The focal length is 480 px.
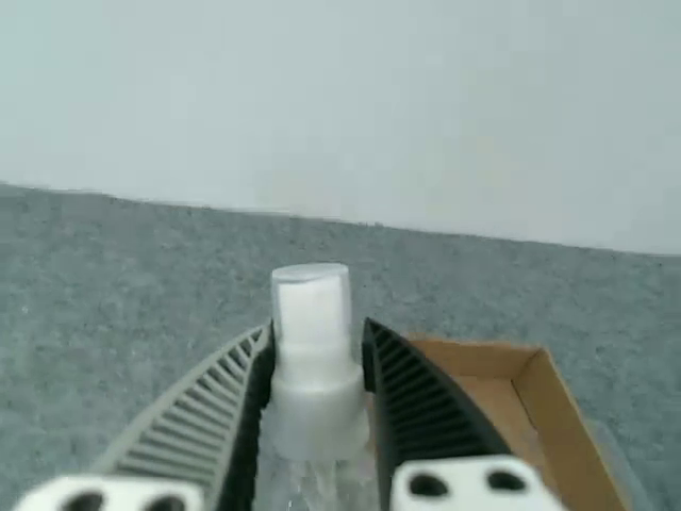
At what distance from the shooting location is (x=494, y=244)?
0.53m

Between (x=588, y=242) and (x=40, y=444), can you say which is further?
(x=588, y=242)

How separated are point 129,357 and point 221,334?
66mm

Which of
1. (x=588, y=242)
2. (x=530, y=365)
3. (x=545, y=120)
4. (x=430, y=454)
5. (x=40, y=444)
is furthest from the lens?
(x=588, y=242)

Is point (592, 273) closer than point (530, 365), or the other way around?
point (530, 365)

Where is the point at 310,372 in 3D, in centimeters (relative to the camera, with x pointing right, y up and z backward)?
(-0.7, -2.8, -11.9)

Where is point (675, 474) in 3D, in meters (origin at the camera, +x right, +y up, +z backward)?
(0.251, -0.161, -0.357)

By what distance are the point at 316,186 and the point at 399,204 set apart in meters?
0.10

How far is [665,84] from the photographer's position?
1.528ft

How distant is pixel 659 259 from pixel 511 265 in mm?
205

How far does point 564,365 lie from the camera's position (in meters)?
0.42

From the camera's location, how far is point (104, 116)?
0.46 meters

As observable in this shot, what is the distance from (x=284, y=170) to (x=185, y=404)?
1.454ft

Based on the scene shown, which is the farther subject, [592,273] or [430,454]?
[592,273]

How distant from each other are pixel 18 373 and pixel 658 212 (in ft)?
2.15

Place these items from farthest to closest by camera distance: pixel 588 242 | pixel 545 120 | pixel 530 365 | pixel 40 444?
1. pixel 588 242
2. pixel 545 120
3. pixel 530 365
4. pixel 40 444

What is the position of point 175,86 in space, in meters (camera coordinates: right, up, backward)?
(-0.153, 0.160, -0.448)

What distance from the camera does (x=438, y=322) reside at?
1.417ft

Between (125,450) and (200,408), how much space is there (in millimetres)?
15

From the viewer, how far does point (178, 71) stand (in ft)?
1.44

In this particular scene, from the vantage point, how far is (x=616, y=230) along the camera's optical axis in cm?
59.0

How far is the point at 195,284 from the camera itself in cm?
39.9

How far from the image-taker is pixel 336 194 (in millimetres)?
540
